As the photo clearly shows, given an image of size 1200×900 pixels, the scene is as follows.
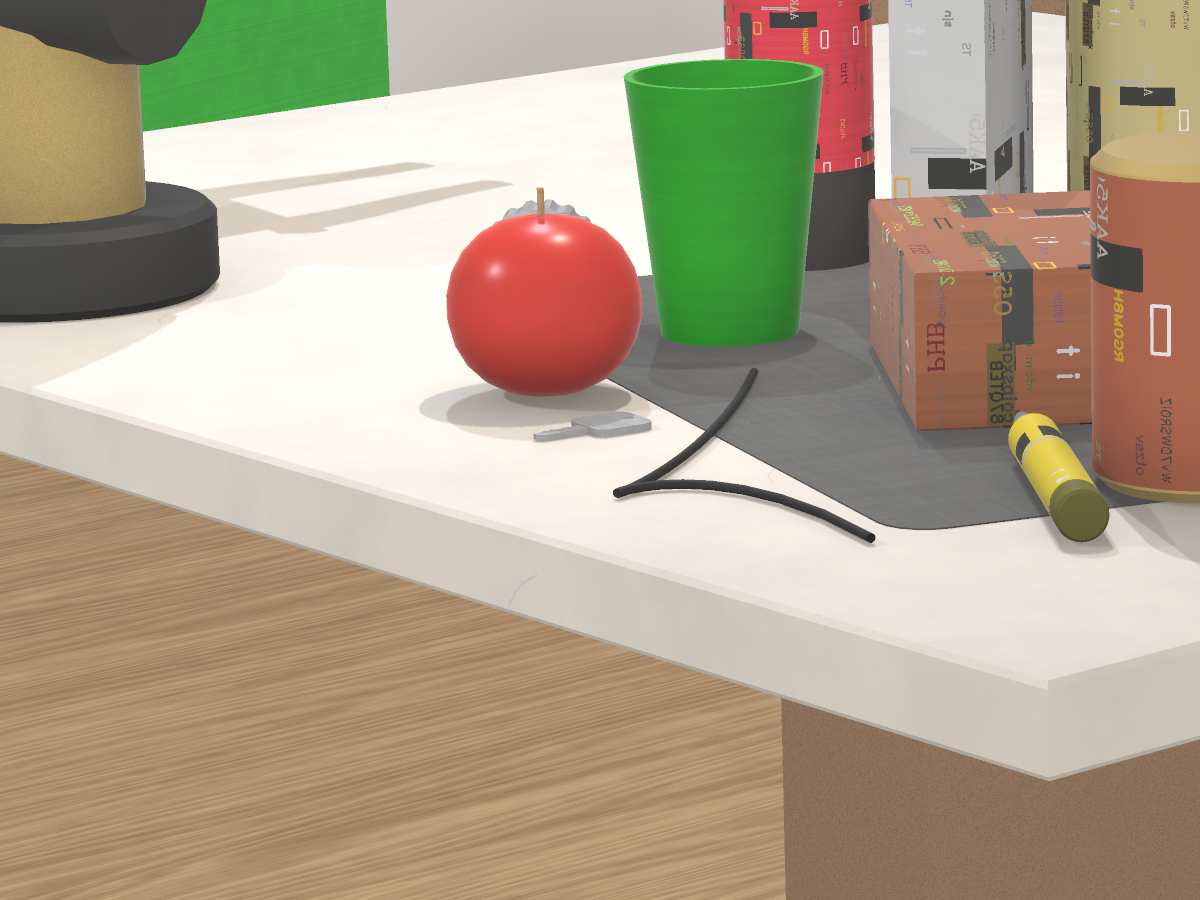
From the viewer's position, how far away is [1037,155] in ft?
7.15

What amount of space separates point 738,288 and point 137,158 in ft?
0.92

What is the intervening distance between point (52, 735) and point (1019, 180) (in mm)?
2892

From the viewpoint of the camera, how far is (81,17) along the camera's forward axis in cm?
185.1

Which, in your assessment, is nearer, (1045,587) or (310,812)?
(1045,587)

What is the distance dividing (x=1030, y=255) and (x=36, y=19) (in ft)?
1.44

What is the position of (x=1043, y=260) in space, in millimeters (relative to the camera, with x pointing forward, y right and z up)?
(1639, 153, 65)

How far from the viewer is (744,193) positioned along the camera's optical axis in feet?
5.79

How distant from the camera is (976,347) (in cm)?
163.0

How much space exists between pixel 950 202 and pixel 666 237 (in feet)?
0.35

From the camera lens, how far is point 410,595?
16.840 ft

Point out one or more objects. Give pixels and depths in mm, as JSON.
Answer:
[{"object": "marker", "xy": [1058, 477], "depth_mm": 1496}]

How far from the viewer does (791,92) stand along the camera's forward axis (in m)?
1.76

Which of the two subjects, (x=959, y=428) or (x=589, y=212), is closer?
(x=959, y=428)

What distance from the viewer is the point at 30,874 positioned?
13.869ft

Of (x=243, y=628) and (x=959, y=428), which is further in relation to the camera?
(x=243, y=628)

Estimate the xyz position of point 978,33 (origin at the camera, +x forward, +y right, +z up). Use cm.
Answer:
(179.7, 14.3, 15.7)

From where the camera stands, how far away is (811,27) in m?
1.90
